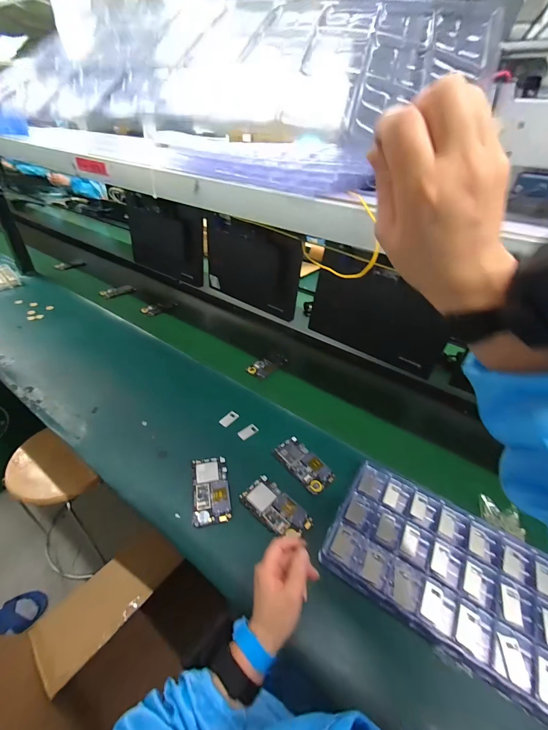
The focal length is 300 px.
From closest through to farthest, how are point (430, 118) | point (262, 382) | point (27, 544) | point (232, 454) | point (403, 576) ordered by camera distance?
point (430, 118), point (403, 576), point (232, 454), point (262, 382), point (27, 544)

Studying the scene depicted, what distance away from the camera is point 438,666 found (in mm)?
398

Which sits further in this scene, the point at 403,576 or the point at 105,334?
the point at 105,334

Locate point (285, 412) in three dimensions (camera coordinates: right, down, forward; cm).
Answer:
(2.8, 11.5, 71.4)

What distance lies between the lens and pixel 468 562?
18.56 inches

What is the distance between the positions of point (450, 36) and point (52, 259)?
1.53m

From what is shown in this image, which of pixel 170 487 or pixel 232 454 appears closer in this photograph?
pixel 170 487

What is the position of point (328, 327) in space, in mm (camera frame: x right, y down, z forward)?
(169, -116, 926)

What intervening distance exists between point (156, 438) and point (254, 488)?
24.1 centimetres

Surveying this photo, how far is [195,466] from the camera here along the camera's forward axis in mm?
590

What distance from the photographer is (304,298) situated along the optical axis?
1178 mm

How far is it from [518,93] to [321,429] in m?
0.63

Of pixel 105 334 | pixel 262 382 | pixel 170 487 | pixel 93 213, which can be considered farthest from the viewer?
pixel 93 213

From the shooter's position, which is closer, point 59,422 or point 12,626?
point 59,422

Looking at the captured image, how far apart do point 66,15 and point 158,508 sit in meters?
2.00

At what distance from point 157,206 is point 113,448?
83.9 cm

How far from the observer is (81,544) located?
3.595ft

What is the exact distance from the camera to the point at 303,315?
1175mm

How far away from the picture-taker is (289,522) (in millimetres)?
520

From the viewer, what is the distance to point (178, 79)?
2.590ft

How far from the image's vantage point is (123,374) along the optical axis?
76.9 centimetres

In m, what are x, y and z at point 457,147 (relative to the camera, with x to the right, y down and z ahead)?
(0.094, -0.111, 0.152)

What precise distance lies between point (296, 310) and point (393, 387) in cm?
47.8
